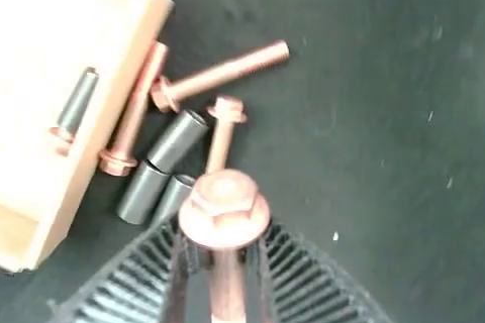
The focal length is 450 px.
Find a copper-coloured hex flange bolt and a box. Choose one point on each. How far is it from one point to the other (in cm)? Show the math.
Copper-coloured hex flange bolt: at (168, 94), depth ≈ 26.6 cm
Box: at (42, 8), depth ≈ 27.4 cm
Offset in the image plane ≈ 9.2 cm
Depth offset = 27.4 − 26.6 = 0.8 cm
Straight-line distance = √(offset in the image plane² + depth offset²) = √(9.2² + 0.8²) = 9.2 cm
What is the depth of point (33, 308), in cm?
30.0
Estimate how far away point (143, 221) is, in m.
0.282
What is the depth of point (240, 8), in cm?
26.8
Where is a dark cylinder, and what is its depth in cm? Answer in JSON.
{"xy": [188, 128], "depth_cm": 26.7}
